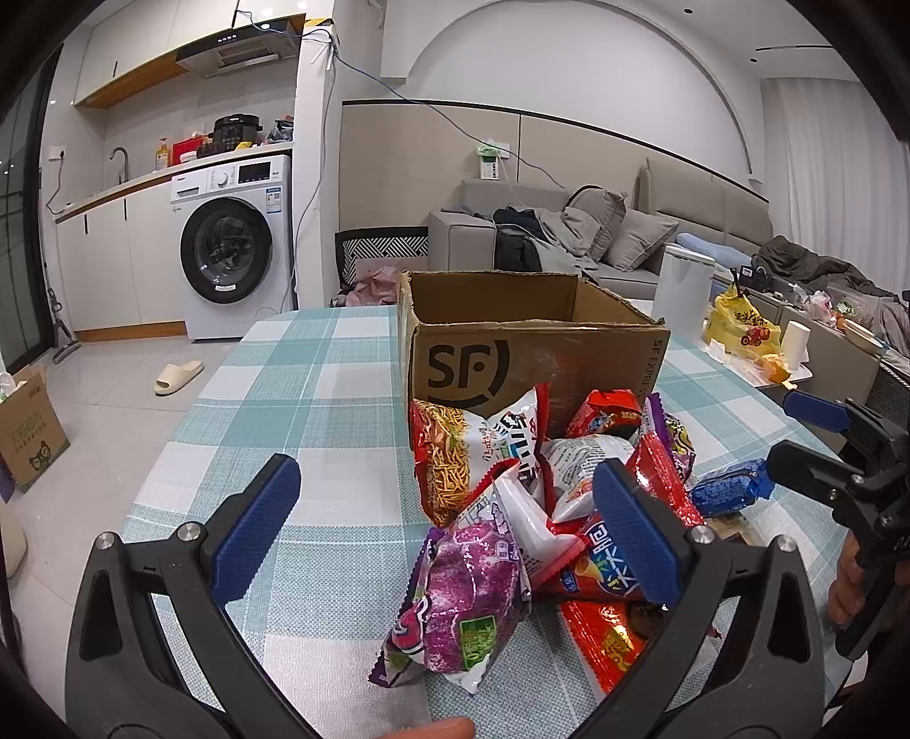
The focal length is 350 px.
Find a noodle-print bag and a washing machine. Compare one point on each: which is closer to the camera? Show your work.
Noodle-print bag: pixel (456, 445), depth ≈ 20.6 cm
Washing machine: pixel (228, 208), depth ≈ 127.1 cm
Compare the depths: 20.6 < 127.1
Closer to the camera: noodle-print bag
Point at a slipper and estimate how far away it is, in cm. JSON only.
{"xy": [172, 378], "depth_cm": 114.5}
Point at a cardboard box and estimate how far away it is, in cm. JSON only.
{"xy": [478, 337], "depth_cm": 22.4}
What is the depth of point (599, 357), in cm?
24.0
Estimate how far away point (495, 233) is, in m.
1.32
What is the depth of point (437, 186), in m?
2.00
